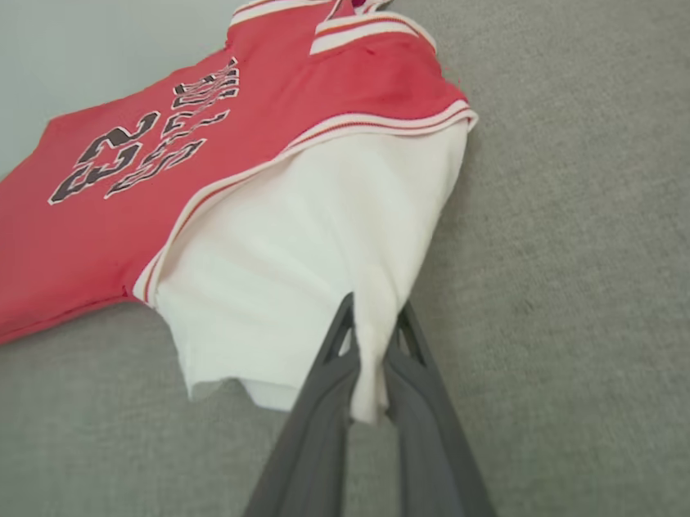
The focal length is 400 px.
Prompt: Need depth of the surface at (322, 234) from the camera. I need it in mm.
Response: 137

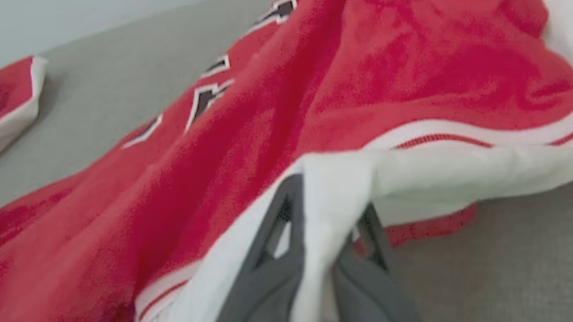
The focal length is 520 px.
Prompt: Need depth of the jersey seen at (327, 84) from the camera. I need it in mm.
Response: 180

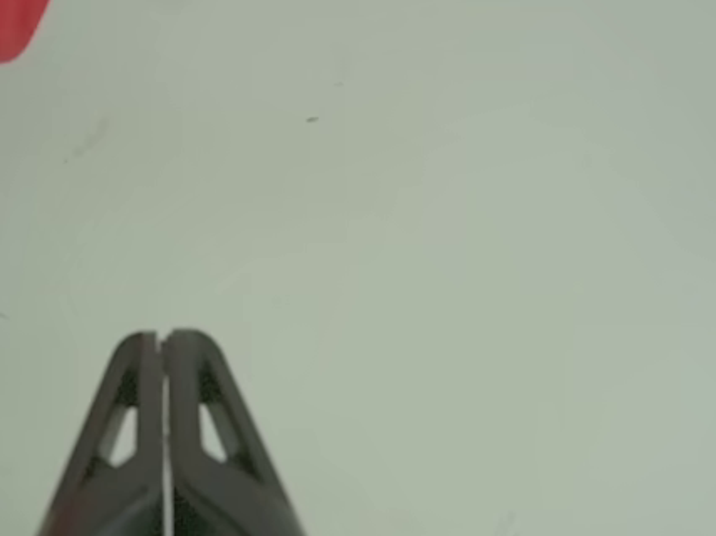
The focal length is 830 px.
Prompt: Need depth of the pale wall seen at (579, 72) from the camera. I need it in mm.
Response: 599

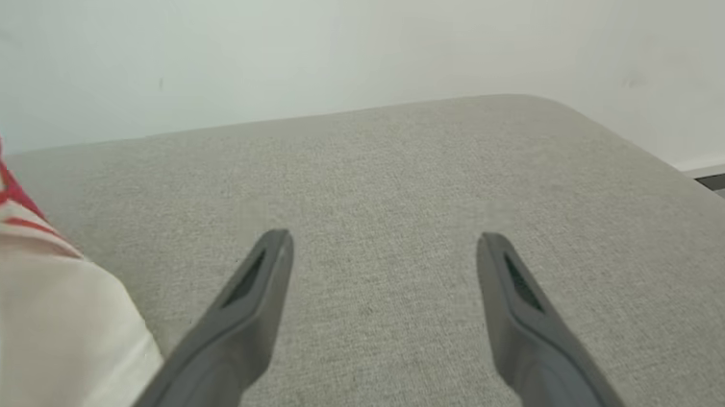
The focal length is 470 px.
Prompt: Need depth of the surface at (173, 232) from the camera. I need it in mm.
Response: 285

